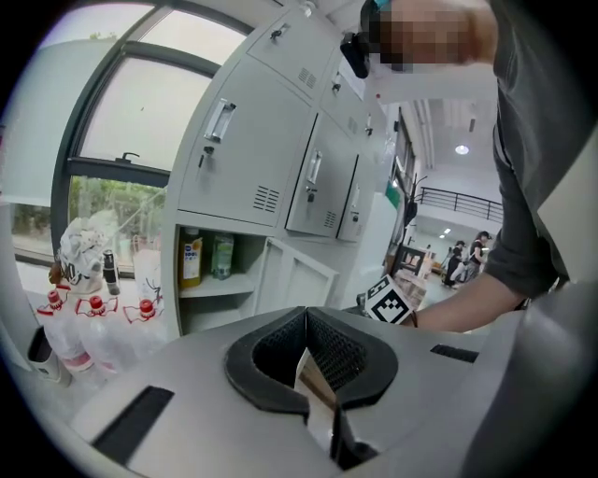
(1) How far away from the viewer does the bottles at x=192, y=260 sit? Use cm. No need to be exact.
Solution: 35 centimetres
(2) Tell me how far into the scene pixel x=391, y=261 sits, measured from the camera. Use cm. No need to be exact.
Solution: 162 centimetres
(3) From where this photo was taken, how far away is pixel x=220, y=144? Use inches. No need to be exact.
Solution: 10 inches
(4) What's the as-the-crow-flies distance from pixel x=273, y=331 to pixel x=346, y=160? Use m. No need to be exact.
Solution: 0.64 metres
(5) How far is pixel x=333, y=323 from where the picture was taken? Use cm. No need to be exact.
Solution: 8 centimetres
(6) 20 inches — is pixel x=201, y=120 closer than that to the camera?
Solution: Yes
